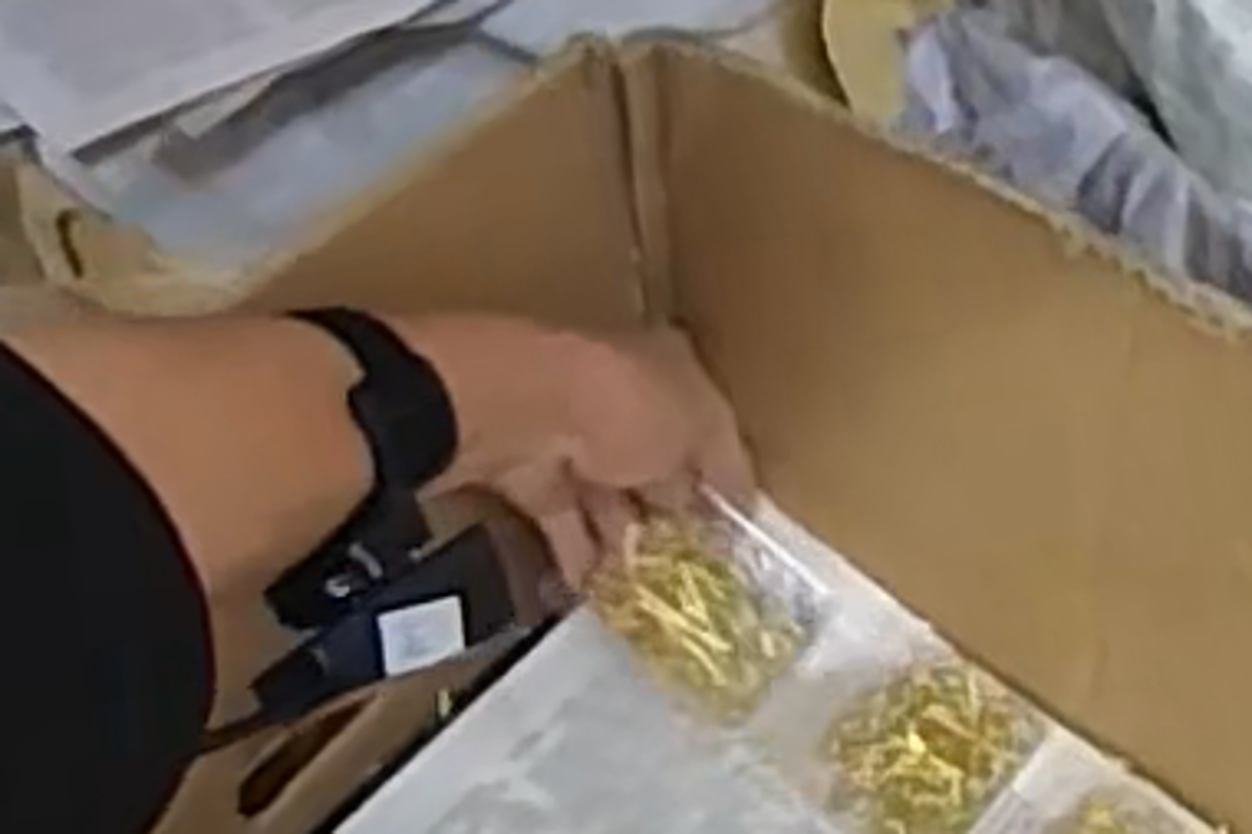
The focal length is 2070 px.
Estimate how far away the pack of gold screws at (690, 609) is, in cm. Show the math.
Opposite edges: (629, 526), (788, 671)
Actual span ≈ 7.3 cm
Span in the image = √((788 − 629)² + (671 − 526)²) = 215 px
Depth = focal length × actual span / span in the image = 2070 × 7.3 / 215 = 70.3 cm
